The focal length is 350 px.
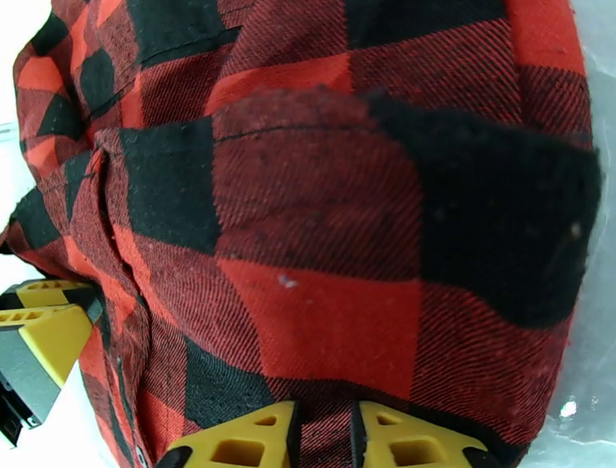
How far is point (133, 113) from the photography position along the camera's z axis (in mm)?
113

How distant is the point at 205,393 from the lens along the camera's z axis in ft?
0.337

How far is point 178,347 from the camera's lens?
0.358 feet

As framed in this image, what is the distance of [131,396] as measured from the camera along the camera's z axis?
12.6 centimetres

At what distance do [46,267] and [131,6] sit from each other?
16.4cm

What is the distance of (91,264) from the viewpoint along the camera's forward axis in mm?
141

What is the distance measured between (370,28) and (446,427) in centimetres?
9.6

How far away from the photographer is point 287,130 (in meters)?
0.074

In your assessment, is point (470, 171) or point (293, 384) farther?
point (293, 384)

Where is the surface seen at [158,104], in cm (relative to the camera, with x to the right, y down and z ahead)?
(-5.2, -4.5, 10.5)

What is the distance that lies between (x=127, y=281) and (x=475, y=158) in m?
0.123

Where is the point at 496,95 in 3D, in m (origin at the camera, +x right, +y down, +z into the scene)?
(0.037, -0.028, 0.057)

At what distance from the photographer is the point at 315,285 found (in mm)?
76

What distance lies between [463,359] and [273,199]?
0.182ft

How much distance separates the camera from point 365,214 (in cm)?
7.0

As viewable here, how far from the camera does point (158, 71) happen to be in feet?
0.337

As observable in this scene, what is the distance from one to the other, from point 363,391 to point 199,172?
0.070m

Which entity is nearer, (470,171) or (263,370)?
(470,171)

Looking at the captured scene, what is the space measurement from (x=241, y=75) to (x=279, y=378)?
0.080 metres

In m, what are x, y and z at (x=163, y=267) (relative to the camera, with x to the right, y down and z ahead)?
(-0.045, 0.010, 0.100)

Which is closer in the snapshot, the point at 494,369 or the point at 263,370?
the point at 494,369
